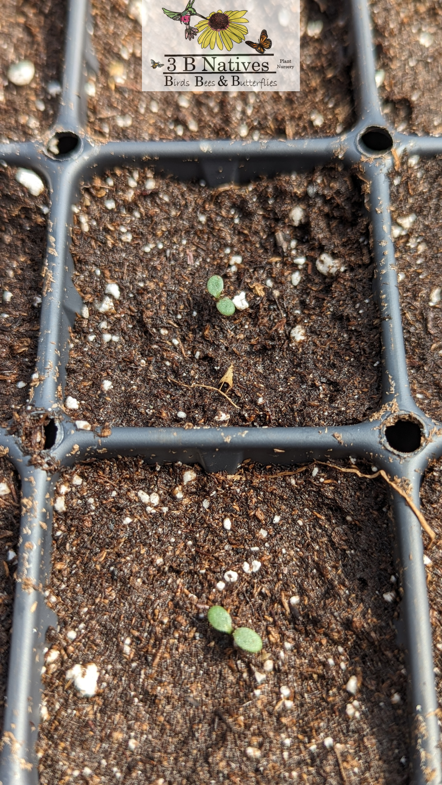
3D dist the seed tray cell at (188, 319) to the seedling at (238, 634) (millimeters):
38
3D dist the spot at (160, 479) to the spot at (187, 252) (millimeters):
30
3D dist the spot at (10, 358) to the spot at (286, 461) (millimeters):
36
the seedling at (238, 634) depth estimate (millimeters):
64
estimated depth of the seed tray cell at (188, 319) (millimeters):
77
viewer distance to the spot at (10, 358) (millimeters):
75
